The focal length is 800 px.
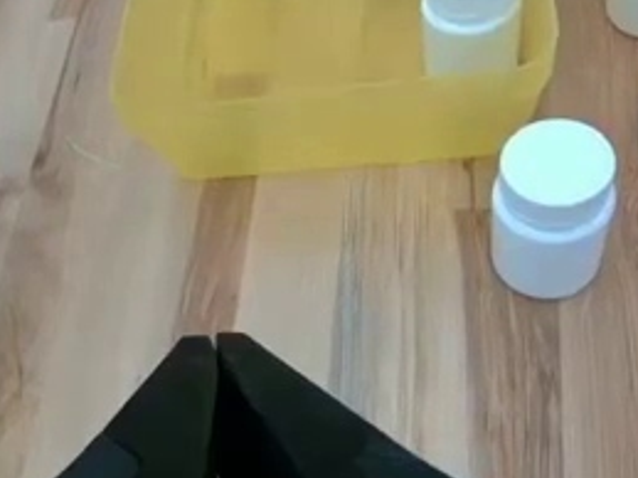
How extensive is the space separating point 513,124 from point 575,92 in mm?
50

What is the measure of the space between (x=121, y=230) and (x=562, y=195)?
208 millimetres

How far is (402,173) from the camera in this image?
382mm

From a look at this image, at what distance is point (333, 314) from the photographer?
1.162 ft

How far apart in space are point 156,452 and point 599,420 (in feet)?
0.92

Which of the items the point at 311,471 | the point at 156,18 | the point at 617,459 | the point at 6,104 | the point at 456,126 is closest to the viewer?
the point at 311,471

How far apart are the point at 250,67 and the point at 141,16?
0.07m

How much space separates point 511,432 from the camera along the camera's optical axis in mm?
321

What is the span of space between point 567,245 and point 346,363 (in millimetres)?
98

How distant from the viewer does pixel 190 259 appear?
14.89 inches

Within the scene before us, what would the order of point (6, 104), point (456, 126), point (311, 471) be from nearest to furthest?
point (311, 471) < point (456, 126) < point (6, 104)

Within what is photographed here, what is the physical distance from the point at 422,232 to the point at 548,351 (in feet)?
0.23

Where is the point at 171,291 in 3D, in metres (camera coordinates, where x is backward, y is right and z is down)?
(-0.372, -0.070, 0.025)

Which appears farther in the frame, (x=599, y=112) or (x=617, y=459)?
(x=599, y=112)

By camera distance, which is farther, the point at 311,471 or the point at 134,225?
the point at 134,225

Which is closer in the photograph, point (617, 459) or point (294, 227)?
point (617, 459)

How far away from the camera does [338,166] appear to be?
0.39 metres

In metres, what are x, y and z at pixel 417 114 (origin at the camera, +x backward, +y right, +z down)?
(-0.348, 0.039, -0.052)

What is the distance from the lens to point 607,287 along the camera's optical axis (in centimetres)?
34.2

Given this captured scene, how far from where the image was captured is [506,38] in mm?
351

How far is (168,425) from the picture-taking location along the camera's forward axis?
0.07 m

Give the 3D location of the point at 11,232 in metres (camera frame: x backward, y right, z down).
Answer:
(-0.404, -0.164, -0.003)

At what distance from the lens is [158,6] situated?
16.24 inches
